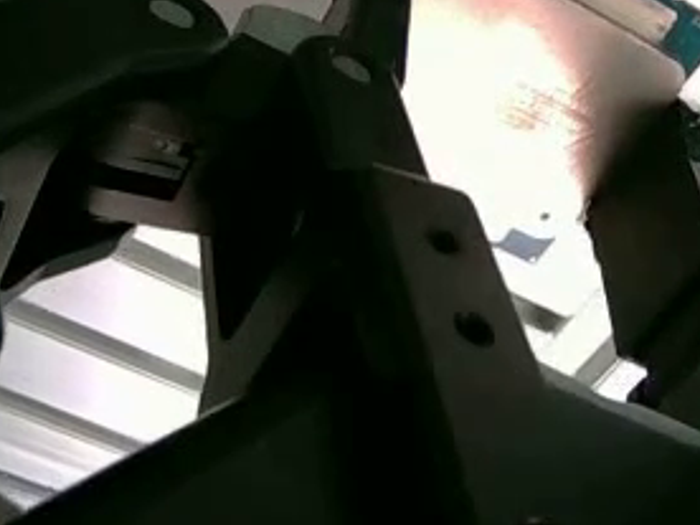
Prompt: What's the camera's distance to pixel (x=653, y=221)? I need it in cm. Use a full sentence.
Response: The depth of pixel (x=653, y=221) is 13.8 cm.

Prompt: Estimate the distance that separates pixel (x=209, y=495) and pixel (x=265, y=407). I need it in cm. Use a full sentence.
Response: A string stretched from pixel (x=209, y=495) to pixel (x=265, y=407) would measure 1.0 cm.

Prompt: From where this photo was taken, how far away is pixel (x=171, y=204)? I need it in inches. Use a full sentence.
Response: In this image, the depth of pixel (x=171, y=204) is roughly 4.2 in.

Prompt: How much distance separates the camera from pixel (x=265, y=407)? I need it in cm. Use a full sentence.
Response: The depth of pixel (x=265, y=407) is 7.7 cm.

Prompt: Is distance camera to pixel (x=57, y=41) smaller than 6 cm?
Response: no

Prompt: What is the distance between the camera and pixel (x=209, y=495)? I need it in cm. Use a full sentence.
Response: Pixel (x=209, y=495) lies at roughly 6.9 cm from the camera.

